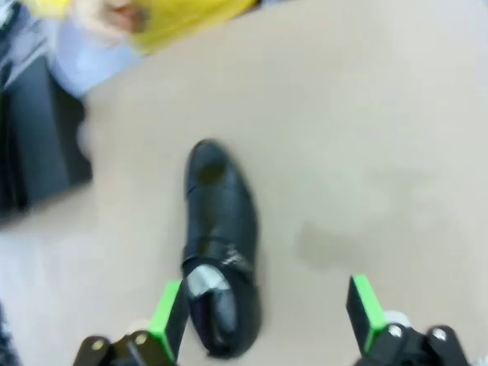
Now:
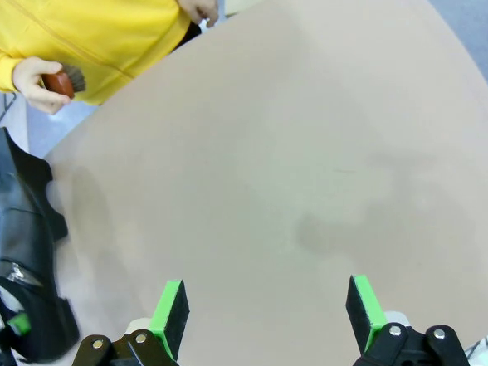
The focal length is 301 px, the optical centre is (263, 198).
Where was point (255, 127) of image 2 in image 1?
[321, 106]
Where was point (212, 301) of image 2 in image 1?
hidden
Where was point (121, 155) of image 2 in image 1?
[169, 107]
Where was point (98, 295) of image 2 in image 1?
[112, 249]
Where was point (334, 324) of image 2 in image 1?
hidden
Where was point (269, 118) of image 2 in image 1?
[337, 100]
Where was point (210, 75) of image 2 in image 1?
[281, 46]
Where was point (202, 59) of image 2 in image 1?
[276, 28]
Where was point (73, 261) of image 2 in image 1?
[91, 208]
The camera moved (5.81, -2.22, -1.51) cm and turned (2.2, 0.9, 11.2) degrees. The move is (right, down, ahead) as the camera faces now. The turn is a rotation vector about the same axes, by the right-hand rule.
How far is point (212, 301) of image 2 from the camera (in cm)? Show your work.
Same point in image 1: hidden, so can't triangulate
Depth by eye: about 40.4 cm
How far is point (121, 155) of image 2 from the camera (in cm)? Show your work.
Same point in image 1: (169, 107)
Lens distortion: too large to triangulate
Depth by eye: about 45.5 cm
